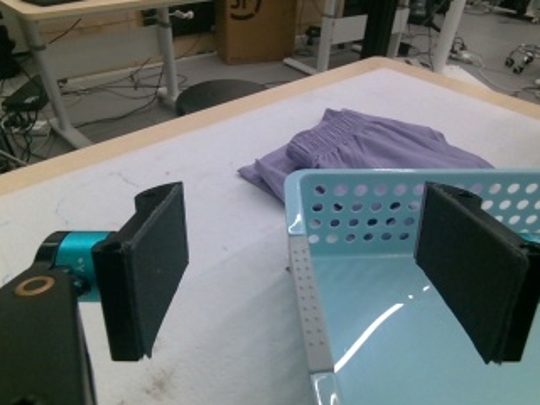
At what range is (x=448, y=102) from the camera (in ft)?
1.951

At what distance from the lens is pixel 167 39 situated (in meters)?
1.798

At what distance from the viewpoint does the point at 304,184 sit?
0.260 m

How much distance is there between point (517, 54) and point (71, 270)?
361.8cm

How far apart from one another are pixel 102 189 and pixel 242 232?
156mm

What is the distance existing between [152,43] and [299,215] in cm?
189.2

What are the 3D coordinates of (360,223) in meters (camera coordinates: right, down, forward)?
(0.072, 0.017, 0.293)

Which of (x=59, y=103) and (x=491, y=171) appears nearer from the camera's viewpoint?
(x=491, y=171)

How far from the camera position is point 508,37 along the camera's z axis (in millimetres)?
3452

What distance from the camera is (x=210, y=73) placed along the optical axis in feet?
8.093

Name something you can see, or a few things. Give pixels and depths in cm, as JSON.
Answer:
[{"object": "basket wall", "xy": [360, 210], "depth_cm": 28.5}, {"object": "shorts", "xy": [368, 144], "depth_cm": 41.5}]

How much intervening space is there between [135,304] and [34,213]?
0.329m

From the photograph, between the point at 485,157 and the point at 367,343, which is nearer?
the point at 367,343

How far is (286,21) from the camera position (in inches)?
101.61

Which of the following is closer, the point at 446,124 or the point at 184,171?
the point at 184,171

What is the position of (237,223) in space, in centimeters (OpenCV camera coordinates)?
(-3.0, 2.0, 34.0)

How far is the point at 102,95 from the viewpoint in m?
2.091

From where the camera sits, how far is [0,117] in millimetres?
1754
